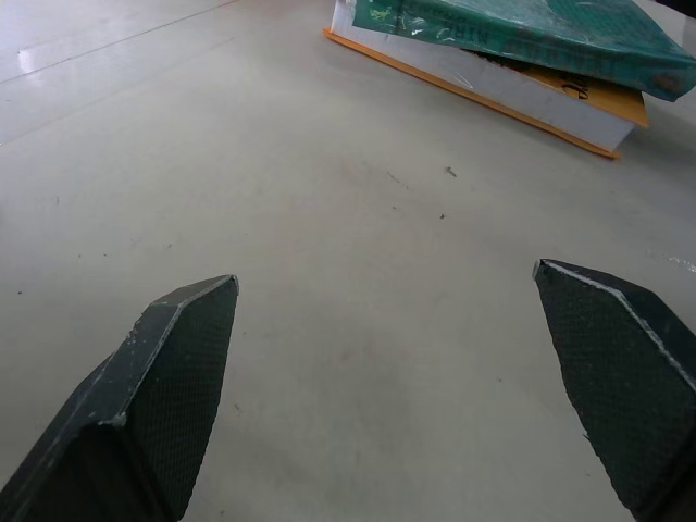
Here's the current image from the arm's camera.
* **pixel <289, 277> depth (cm):** 16.2
* **pixel <368, 71> depth (cm):** 28.2
* **pixel <609, 27> depth (cm):** 28.8
* **pixel <313, 134> depth (cm):** 22.3
* **pixel <252, 149> depth (cm):** 20.5
